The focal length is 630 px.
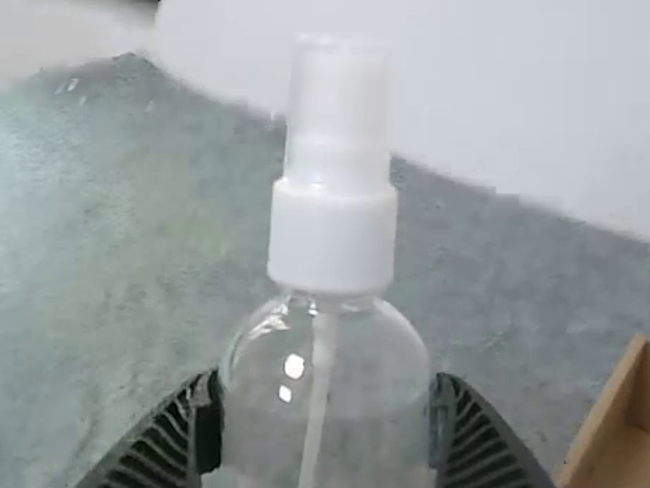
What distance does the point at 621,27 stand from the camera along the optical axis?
42.6 centimetres

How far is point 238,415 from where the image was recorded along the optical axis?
12.0cm

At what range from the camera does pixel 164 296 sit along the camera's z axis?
1.296 ft

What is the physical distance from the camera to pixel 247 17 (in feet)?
1.978

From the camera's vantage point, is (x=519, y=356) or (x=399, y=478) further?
(x=519, y=356)

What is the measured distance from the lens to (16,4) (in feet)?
2.650

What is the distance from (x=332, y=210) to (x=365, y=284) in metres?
0.015

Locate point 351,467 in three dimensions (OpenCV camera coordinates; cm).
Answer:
(0.5, 4.3, 12.0)

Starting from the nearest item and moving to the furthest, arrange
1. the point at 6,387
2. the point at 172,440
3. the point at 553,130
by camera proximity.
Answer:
the point at 172,440
the point at 6,387
the point at 553,130

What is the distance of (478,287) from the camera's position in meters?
0.439

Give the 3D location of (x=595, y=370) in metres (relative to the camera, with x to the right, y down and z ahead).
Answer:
(0.164, 0.077, 0.378)

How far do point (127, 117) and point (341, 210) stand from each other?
0.526 m

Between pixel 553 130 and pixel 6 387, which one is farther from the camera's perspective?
pixel 553 130

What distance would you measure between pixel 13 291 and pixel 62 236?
59 mm

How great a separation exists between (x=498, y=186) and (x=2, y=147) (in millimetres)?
413

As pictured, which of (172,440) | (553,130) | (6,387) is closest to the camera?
(172,440)

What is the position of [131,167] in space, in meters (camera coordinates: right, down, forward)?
(-0.154, -0.061, 0.518)

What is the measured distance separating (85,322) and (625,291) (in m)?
0.354

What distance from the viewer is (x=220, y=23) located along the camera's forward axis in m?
0.624

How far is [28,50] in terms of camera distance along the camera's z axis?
0.833 metres

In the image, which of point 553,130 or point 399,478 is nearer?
point 399,478

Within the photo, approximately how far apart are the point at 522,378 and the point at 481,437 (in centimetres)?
28.5

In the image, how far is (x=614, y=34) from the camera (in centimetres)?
43.1
